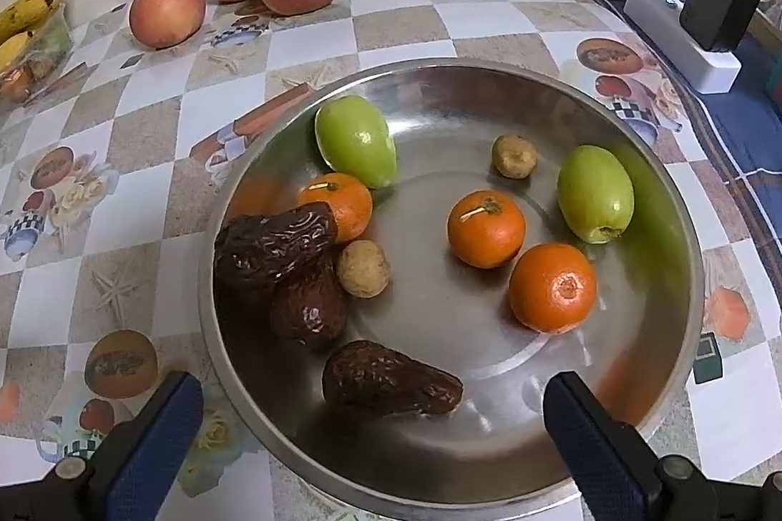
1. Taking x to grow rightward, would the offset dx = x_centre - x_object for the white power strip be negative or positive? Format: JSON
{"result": "negative"}
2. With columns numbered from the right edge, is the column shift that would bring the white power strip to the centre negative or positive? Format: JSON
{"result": "positive"}
